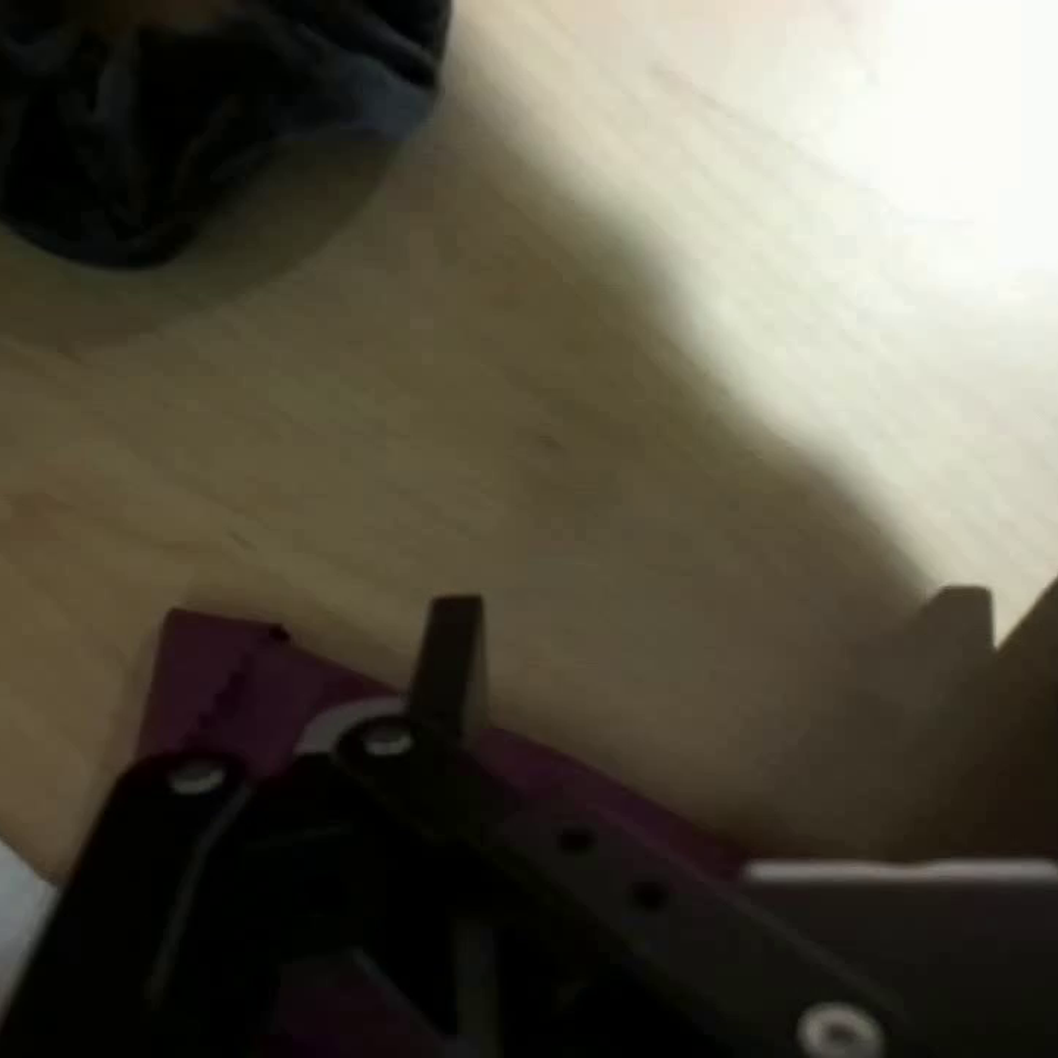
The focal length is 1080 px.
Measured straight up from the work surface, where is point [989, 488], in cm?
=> about 0.0cm
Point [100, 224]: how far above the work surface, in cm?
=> about 1.7cm
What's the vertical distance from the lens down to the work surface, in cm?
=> about 18.1cm
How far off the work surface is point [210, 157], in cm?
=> about 2.1cm
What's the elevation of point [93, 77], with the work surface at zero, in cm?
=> about 2.2cm
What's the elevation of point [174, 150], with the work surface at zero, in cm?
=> about 2.0cm
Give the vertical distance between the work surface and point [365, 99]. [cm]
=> about 2.2cm
